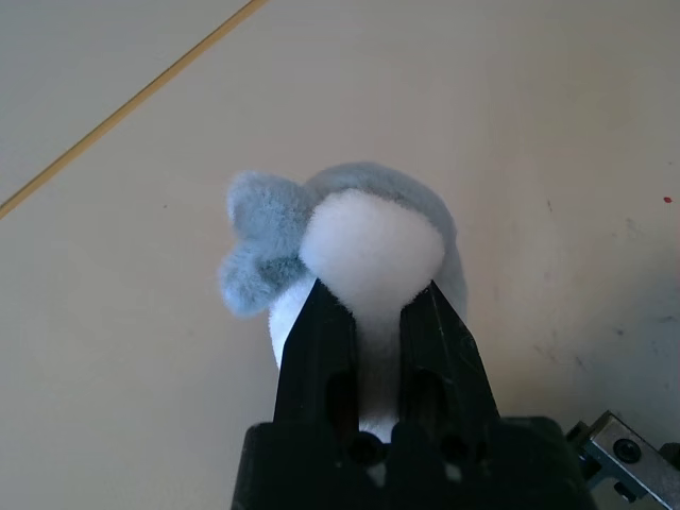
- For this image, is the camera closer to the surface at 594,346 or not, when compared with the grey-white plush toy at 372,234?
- No.
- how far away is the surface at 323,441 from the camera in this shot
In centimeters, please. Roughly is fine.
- 6 cm.
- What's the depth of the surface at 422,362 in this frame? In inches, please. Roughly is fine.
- 3 in.
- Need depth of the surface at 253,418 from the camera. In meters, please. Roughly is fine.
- 0.20 m.
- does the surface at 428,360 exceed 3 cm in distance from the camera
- Yes.
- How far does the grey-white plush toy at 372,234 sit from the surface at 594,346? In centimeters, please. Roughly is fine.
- 17 cm.
